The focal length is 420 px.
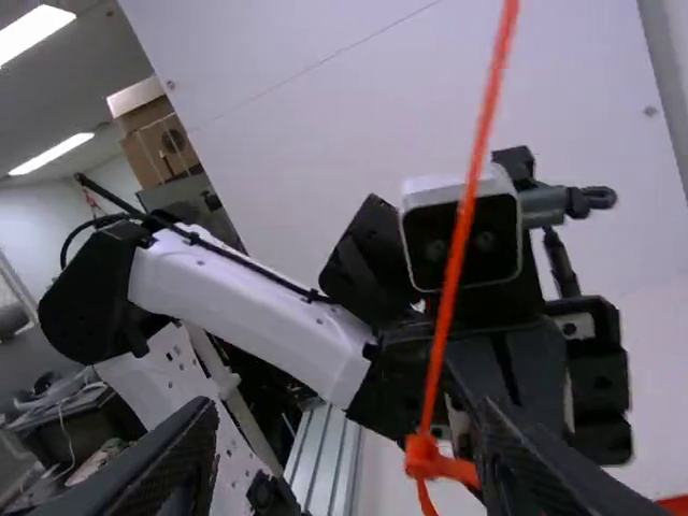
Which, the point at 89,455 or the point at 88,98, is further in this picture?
the point at 88,98

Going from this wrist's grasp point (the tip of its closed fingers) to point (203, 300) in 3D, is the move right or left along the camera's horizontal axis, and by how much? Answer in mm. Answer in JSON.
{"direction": "left", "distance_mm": 100}

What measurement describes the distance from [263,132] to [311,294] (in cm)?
54.9

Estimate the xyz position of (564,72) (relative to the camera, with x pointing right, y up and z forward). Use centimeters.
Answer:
(35.8, 31.1, 68.1)

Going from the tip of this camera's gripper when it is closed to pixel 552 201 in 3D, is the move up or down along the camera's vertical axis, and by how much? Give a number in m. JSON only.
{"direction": "up", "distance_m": 0.058}

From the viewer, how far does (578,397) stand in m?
0.177

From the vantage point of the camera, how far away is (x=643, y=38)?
655mm

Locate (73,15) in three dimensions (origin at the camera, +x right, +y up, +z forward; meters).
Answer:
(-1.688, 1.537, 2.594)

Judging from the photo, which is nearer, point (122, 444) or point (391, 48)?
point (391, 48)

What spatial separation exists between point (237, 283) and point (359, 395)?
112 millimetres

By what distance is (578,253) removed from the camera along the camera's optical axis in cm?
76.0

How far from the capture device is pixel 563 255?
214mm

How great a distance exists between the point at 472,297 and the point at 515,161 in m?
0.059

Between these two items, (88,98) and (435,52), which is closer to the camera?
(435,52)

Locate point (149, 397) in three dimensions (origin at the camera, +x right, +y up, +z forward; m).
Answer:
(-0.158, -0.109, 0.340)

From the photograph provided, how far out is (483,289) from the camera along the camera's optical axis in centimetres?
18.0

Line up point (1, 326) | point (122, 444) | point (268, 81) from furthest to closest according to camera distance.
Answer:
point (1, 326)
point (122, 444)
point (268, 81)

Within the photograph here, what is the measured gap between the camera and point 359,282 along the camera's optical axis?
0.264 m

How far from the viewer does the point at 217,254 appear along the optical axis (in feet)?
1.038

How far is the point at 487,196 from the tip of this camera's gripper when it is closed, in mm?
90

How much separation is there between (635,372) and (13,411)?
2.335 meters

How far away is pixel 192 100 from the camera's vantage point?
76.5 cm

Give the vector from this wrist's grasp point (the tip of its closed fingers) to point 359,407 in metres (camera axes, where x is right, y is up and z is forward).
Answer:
(0.009, -0.063, 0.188)

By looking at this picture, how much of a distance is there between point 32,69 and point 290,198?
3.228 meters

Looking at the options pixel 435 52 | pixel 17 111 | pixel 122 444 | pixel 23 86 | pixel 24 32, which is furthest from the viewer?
pixel 17 111

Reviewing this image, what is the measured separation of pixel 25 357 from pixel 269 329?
2.699 metres

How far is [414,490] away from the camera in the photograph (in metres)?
0.565
